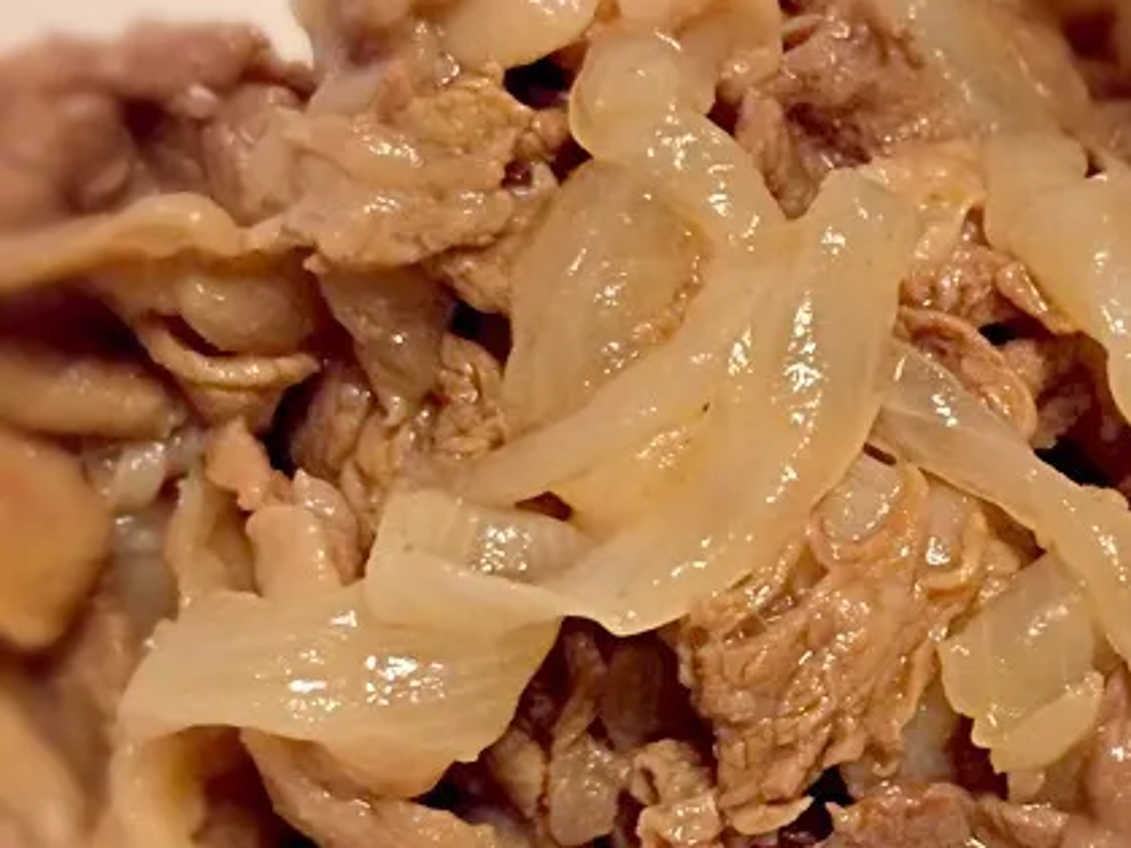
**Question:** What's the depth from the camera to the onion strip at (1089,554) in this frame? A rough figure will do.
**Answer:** 0.28 metres.

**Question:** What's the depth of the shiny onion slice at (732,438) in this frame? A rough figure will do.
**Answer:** 0.27 metres.

